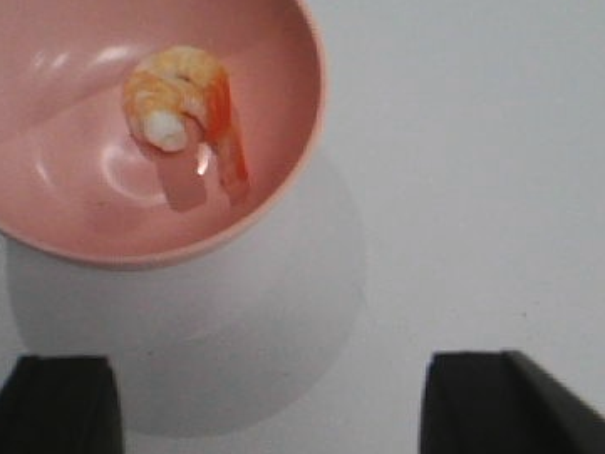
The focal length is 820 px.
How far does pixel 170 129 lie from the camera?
0.298m

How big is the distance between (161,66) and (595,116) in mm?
182

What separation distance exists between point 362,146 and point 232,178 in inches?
2.45

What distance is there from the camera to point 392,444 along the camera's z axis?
0.986ft

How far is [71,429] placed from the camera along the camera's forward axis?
97 mm

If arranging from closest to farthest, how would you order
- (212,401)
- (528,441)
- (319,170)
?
1. (528,441)
2. (212,401)
3. (319,170)

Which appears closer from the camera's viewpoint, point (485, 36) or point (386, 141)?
point (386, 141)

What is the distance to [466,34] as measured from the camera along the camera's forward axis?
363mm

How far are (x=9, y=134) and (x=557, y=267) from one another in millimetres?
215

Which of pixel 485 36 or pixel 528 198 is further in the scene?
pixel 485 36

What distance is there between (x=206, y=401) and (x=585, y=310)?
14.8 cm

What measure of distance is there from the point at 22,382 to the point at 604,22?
33.4 centimetres

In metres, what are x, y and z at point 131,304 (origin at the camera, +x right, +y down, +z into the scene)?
(-0.064, 0.029, 0.308)

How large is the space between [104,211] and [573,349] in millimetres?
183

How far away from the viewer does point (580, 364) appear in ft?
1.042

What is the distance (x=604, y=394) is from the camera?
12.38 inches

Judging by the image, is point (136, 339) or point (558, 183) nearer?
point (136, 339)

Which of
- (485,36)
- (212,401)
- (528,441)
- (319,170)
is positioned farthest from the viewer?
(485,36)

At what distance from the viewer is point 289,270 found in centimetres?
31.9

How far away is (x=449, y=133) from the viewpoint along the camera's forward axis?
1.133ft

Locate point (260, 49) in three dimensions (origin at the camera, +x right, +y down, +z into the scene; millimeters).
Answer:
(-16, -67, 310)

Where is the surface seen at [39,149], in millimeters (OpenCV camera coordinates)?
(-99, -29, 305)

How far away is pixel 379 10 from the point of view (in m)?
0.363
